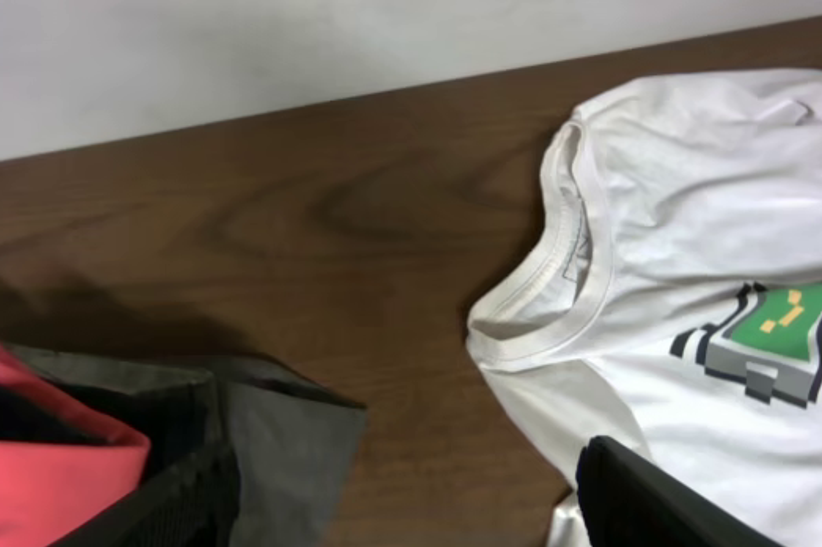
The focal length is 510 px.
(1) Must the jaws be moved left so they line up with the white T-shirt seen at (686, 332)? Reply YES or NO.
Solution: NO
(2) How far to go forward till I'm level with the white T-shirt?
Solution: 235 mm
